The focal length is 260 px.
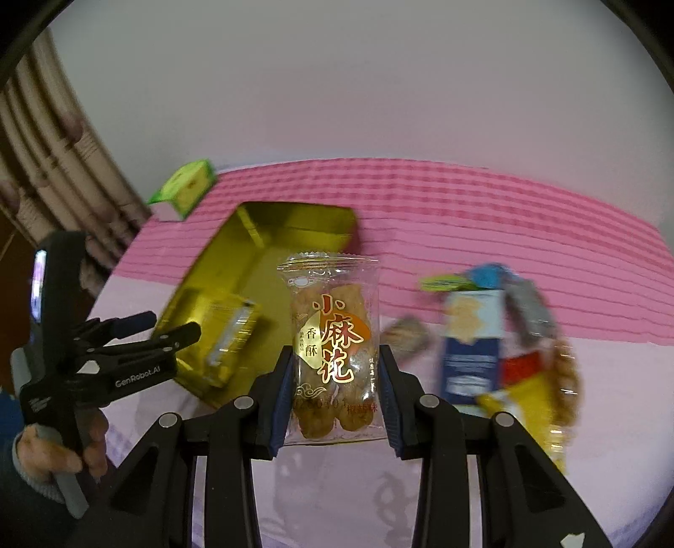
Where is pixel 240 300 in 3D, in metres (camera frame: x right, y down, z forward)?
(-0.102, 0.016, 0.260)

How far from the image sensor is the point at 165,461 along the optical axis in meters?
0.04

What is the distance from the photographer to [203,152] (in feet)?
1.60

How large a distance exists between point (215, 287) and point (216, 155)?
368 millimetres

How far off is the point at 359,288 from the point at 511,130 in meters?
0.37

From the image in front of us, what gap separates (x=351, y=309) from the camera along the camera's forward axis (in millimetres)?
116

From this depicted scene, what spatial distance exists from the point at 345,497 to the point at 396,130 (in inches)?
18.39

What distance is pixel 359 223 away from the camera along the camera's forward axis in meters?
0.26

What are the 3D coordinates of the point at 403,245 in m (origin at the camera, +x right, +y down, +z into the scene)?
(0.075, -0.045, 0.287)

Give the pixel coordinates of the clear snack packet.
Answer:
(332,349)

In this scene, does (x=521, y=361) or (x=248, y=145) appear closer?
(x=521, y=361)

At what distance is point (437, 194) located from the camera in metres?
0.33

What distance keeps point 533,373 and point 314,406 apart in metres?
0.18

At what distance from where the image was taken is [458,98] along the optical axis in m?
0.27

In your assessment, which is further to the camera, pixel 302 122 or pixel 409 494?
pixel 302 122

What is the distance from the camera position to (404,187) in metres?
0.35

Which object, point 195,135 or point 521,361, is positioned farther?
point 195,135

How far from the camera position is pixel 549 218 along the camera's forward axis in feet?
0.87
